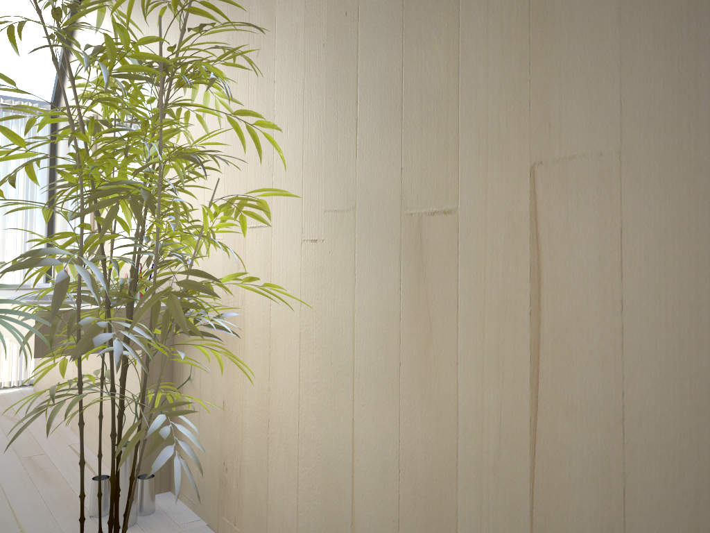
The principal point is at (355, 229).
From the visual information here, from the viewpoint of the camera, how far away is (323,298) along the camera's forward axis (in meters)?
1.70

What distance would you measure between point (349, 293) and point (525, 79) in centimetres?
71

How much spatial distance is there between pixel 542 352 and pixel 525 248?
194 millimetres

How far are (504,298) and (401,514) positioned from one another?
23.3 inches

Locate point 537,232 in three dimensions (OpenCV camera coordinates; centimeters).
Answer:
(34, 0, 114)

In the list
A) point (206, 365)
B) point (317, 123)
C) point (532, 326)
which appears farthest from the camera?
point (206, 365)

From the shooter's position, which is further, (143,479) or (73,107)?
(143,479)

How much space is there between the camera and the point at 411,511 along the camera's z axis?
4.54ft

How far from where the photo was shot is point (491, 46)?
1245 mm

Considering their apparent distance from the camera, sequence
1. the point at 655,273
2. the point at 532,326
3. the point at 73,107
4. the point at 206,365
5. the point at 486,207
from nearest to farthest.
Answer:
the point at 655,273, the point at 532,326, the point at 486,207, the point at 73,107, the point at 206,365

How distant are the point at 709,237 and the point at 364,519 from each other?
1064 millimetres

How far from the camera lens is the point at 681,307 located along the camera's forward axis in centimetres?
92

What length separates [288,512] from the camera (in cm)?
181

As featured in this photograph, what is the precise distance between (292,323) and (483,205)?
2.63 feet

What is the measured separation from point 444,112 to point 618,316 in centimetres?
58

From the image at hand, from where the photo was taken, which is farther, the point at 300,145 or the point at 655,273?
the point at 300,145

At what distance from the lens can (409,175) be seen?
143cm

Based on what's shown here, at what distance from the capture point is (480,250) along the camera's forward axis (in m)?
1.25

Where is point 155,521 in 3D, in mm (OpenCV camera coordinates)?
(-741, 1083, 2280)

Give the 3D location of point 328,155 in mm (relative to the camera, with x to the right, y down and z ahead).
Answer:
(-72, -205, 1704)

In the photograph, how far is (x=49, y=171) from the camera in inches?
185

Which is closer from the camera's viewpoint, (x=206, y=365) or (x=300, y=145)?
(x=300, y=145)

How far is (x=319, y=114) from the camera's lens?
5.74 ft
